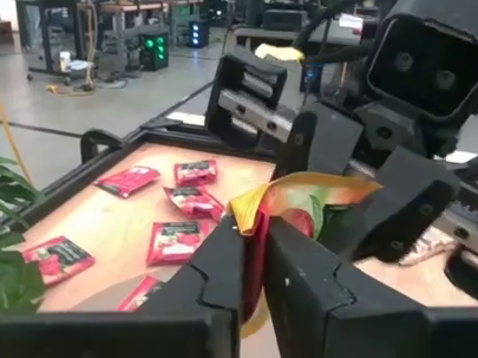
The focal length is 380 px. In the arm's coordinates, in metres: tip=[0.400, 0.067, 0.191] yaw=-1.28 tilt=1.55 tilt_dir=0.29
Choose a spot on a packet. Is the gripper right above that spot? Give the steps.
Packet: at (122, 183)
Where the gripper would land: (248, 225)
Error right in the picture ~ -0.128 m
Error up in the picture ~ 0.383 m
Picture right, in the arm's axes = (cos(yaw), sin(yaw)) = (cos(-1.28), sin(-1.28)) = (0.287, -0.958)
Picture up, in the arm's axes = (-sin(yaw), cos(yaw)) = (0.958, 0.287)
Move = error right * picture right + error up * picture up = -0.128 * (0.287, -0.958) + 0.383 * (0.958, 0.287) = (0.330, 0.233) m
Goal = tip + move = (0.400, 0.067) + (0.330, 0.233) = (0.730, 0.300) m
Distance to move = sqrt(0.330**2 + 0.233**2) = 0.404 m
Lined up (within 0.02 m)? 0.404 >= 0.02, so no
